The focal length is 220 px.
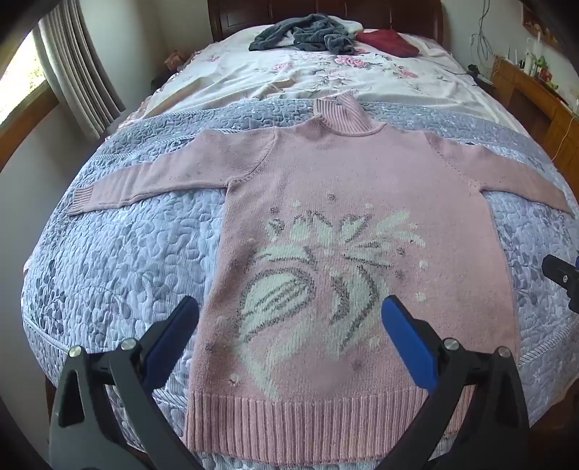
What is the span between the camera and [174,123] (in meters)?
0.508

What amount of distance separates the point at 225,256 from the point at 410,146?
16.03 inches

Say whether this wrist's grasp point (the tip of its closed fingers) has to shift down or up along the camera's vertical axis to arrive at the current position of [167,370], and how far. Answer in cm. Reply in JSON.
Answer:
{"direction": "down", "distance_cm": 1.8}

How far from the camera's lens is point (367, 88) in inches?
22.21

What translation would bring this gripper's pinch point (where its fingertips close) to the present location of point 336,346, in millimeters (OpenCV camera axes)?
(45, 72, 65)

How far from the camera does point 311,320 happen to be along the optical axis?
21.0 centimetres

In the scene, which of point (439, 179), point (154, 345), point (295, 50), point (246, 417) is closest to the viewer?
point (154, 345)

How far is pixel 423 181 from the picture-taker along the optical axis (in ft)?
1.076

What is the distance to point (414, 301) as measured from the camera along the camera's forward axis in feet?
0.720

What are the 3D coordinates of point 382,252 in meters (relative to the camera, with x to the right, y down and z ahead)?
(0.112, 0.018, 0.256)

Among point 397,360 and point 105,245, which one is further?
point 105,245

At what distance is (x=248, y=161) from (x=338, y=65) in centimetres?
68.2

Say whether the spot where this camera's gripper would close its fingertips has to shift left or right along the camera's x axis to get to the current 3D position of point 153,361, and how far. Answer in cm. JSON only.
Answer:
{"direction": "left", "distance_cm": 5.0}

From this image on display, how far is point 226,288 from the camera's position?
236mm

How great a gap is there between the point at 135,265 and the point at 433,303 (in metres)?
0.390

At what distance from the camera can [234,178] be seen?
1.134ft

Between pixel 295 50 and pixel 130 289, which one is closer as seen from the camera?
pixel 130 289

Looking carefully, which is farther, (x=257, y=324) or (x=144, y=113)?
(x=144, y=113)

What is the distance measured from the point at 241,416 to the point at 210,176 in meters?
0.354

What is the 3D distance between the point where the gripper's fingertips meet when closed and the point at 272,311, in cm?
10.2

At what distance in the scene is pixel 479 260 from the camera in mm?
231

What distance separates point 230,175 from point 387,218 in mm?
259

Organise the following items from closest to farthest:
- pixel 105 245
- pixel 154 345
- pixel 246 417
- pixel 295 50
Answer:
pixel 154 345
pixel 246 417
pixel 105 245
pixel 295 50

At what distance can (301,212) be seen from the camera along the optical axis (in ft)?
0.978

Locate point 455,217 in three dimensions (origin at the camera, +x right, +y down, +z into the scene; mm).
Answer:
(259, -32, 279)

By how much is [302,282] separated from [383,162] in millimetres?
276

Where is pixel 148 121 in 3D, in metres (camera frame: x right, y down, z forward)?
(-0.429, -0.350, 0.501)
